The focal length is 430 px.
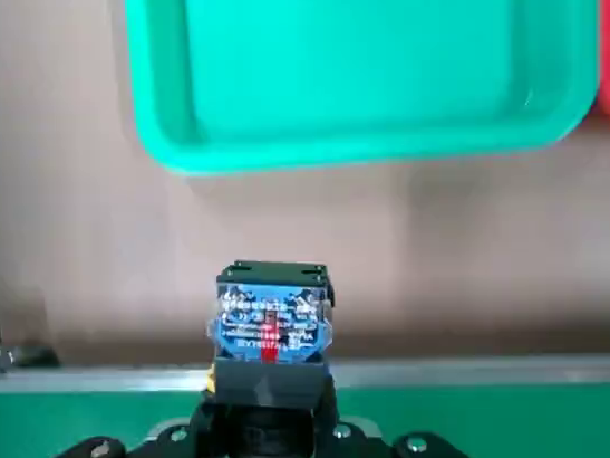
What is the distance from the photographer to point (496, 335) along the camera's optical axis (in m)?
0.276

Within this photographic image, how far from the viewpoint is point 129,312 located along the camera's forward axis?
1.002 ft

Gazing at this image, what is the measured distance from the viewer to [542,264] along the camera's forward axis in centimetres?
27.1

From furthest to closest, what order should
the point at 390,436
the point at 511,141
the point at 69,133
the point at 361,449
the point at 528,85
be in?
the point at 69,133, the point at 528,85, the point at 511,141, the point at 390,436, the point at 361,449

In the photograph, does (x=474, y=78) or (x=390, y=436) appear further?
(x=474, y=78)

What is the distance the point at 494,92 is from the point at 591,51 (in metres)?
0.051

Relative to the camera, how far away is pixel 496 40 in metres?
0.265

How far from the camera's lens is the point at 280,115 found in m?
0.284

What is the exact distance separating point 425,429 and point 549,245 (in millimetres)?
140

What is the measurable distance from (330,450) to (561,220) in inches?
9.24

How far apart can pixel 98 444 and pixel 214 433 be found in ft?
0.096

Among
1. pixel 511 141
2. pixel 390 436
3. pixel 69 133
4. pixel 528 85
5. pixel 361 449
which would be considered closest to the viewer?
pixel 361 449

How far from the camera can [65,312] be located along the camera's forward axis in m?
0.312

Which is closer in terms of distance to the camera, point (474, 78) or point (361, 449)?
point (361, 449)

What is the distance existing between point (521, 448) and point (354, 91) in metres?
0.221

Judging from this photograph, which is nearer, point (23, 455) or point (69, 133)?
point (23, 455)

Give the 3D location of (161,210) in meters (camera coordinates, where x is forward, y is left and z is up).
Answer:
(0.299, 0.100, 0.013)

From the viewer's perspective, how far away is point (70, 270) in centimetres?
31.0

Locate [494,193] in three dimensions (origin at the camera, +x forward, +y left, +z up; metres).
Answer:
(0.272, -0.119, 0.022)

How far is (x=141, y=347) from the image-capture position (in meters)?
0.306

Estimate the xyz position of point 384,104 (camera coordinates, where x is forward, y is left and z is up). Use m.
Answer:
(0.276, -0.050, 0.078)

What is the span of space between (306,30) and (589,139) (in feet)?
0.613

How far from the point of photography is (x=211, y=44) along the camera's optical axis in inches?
11.30
